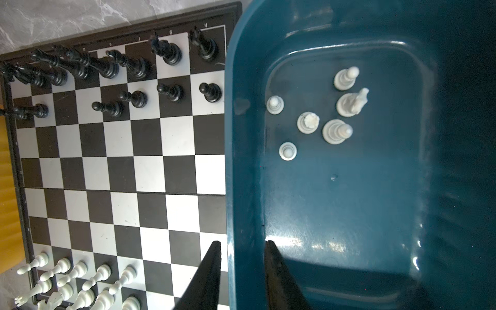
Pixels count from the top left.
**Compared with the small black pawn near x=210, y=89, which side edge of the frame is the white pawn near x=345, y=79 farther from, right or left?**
Left.

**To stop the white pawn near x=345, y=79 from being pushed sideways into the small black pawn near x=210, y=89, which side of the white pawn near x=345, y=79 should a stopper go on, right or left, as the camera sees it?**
Left.

